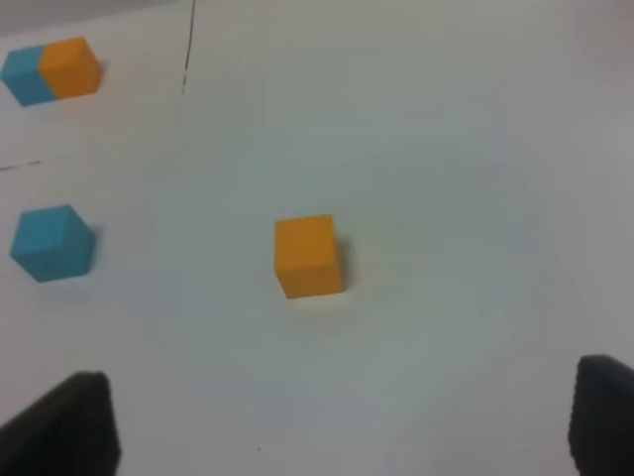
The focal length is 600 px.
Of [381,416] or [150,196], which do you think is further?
[150,196]

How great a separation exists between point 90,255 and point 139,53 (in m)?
0.22

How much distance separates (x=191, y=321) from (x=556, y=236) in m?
0.22

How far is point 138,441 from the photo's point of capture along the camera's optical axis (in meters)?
0.32

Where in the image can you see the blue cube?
(52, 240)

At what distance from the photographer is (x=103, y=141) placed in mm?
464

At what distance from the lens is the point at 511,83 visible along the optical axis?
0.45m

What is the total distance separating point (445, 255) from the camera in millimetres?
363

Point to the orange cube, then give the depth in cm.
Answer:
[309, 256], 33.2 cm

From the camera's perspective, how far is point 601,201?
0.37m

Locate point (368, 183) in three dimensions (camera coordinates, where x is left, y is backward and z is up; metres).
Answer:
(-0.033, -0.406, 0.037)

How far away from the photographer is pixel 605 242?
0.35m

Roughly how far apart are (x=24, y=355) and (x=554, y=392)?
0.29 meters

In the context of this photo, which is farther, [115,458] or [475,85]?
[475,85]

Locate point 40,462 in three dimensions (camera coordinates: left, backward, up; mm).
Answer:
(42, -91, -34)

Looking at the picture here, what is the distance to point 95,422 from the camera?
11.0cm

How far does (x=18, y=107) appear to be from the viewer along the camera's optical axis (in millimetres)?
499

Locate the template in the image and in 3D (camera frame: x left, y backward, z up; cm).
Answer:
[52, 69], at (21.2, -48.4, 13.4)

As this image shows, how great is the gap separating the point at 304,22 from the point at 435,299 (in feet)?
0.99
